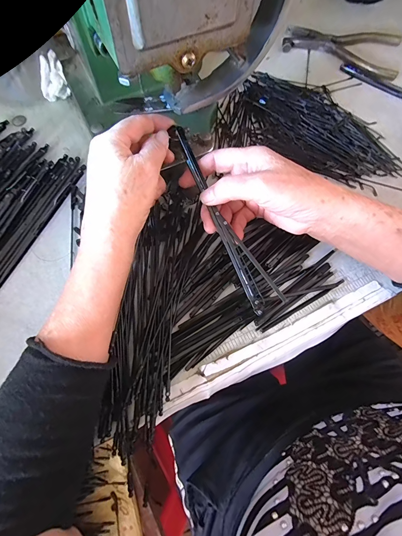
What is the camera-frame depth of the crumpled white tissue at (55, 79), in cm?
35.0
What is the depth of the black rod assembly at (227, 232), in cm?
25.7
